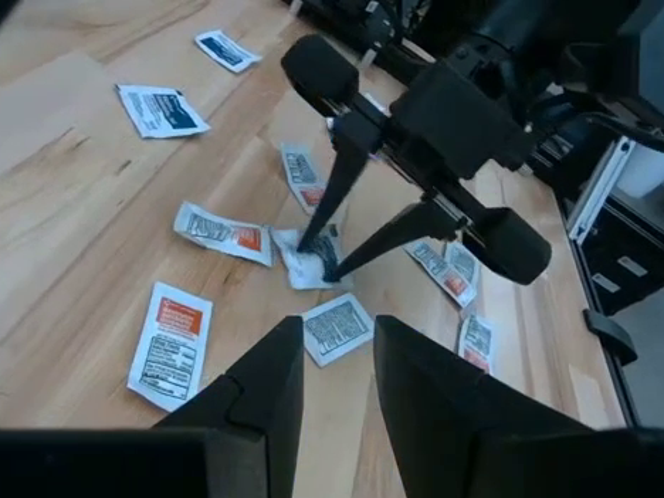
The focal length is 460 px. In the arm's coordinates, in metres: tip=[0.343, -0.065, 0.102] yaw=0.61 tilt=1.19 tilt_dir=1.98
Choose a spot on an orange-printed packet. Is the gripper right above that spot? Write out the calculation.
Orange-printed packet: at (169, 361)
Spot straight below the gripper: (197, 491)
Gap right in the image ≈ -0.023 m
Gap up in the image ≈ 0.051 m
Image right, in the arm's axes = (cos(yaw), sin(yaw)) = (cos(0.61), sin(0.61)) = (0.820, 0.573)
Image up, in the arm's axes = (-sin(yaw), cos(yaw)) = (-0.573, 0.820)
Move = gap right * image right + gap up * image up = -0.023 * (0.820, 0.573) + 0.051 * (-0.573, 0.820) = (-0.048, 0.029) m
Target = tip + move = (0.343, -0.065) + (-0.048, 0.029) = (0.295, -0.036) m
Distance to move = sqrt((-0.048)^2 + 0.029^2) = 0.056 m
Lined up (within 0.02 m)? 0.056 >= 0.02, so no
